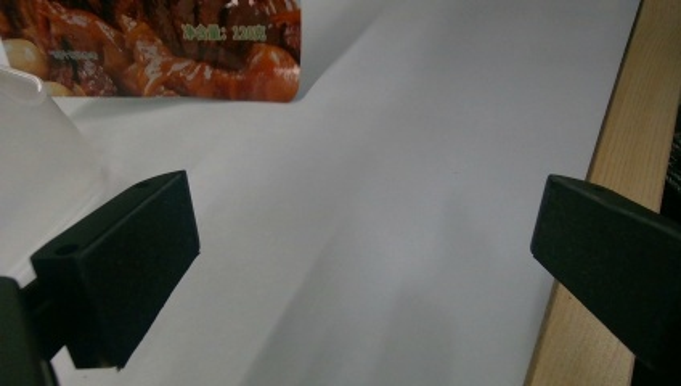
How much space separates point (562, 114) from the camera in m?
0.171

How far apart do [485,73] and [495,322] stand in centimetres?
13.7

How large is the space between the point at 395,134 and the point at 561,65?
0.103 metres

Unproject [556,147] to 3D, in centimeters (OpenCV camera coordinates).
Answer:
(10.0, -2.1, 16.1)

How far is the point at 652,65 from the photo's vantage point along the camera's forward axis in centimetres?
18.5

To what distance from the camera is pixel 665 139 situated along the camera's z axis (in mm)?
158

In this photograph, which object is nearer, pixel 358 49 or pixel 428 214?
pixel 428 214

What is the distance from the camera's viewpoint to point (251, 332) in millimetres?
130

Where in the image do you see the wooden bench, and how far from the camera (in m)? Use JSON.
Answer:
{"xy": [635, 161], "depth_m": 0.153}

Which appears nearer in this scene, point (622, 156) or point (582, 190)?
point (582, 190)

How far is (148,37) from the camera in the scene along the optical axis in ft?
0.666

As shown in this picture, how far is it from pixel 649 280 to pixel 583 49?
18.3 centimetres

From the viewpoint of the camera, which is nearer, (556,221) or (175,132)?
(556,221)

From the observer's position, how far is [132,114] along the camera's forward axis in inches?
8.35

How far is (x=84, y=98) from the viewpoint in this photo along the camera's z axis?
22.8 cm

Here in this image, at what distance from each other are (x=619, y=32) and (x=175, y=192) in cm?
24.9

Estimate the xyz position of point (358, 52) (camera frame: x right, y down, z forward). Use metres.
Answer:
(0.012, -0.089, 0.220)

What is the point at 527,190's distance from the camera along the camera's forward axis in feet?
0.491
